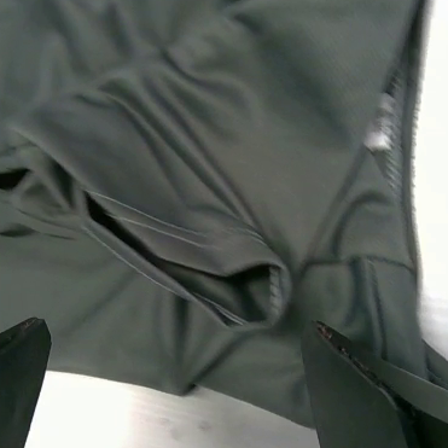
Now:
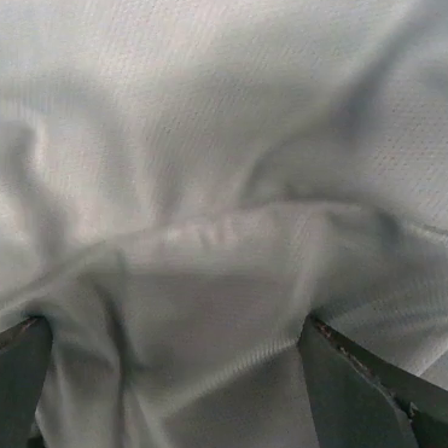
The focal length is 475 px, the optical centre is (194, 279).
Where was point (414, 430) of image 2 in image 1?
on the gripper
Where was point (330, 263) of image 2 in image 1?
out of view
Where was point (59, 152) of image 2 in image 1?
out of view
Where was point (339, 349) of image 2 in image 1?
on the gripper
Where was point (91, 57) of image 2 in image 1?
out of view
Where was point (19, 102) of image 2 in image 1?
out of view
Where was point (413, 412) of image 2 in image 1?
on the gripper
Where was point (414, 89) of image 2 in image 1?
out of view
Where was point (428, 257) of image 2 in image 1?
out of view
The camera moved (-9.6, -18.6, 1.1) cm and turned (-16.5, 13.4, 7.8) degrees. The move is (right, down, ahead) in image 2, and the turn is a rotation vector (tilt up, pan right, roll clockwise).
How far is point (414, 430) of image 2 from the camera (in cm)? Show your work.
Match in image 1: it moves with the camera, so can't triangulate
Depth by eye ≈ 7.6 cm
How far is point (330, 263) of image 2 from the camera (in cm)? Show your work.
Match in image 1: out of view, so can't triangulate
Depth by eye ≈ 12.7 cm
